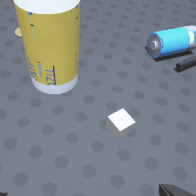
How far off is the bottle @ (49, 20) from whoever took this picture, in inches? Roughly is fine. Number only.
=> 7
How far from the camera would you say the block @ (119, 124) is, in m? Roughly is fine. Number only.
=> 0.20
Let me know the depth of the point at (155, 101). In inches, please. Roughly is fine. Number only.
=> 10
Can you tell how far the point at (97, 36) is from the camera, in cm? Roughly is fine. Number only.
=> 31
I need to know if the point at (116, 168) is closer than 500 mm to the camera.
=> yes
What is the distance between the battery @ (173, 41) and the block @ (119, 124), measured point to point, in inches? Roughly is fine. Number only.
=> 6
